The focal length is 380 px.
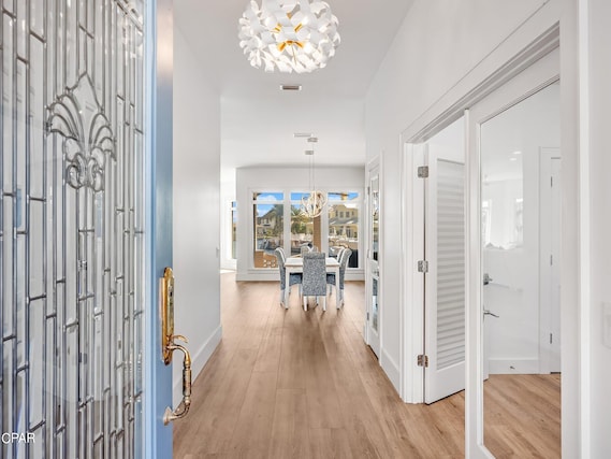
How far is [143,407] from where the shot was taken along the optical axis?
0.97 meters

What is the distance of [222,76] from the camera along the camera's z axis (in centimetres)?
394

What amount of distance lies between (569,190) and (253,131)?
5547 mm

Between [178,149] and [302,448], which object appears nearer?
[302,448]

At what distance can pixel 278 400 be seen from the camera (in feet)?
9.68

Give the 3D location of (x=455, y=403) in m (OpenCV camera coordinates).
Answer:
(1.14, 1.31, 2.91)

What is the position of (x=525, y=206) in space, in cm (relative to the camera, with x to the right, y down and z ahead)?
(93, -10, 163)

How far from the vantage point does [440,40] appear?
7.22ft

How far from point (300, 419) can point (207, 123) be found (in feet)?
9.49

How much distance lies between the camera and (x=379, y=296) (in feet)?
12.7

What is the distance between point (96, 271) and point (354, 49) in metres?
3.13

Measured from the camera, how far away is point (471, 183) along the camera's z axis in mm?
2002

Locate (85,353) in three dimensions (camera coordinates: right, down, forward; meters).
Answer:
(-0.46, 0.26, 0.79)

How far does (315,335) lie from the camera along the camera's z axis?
476 centimetres

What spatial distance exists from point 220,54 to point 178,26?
1.79 feet

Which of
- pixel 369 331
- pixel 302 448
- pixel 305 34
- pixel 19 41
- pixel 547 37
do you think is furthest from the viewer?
pixel 369 331

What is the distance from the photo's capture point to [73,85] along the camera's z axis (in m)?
0.74

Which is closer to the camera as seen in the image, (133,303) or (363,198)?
(133,303)

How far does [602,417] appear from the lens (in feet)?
3.53

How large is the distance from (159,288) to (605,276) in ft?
3.94

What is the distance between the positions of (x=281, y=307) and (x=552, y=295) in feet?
17.6

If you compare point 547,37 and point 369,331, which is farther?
point 369,331

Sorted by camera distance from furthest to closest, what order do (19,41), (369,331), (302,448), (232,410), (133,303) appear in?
(369,331) → (232,410) → (302,448) → (133,303) → (19,41)
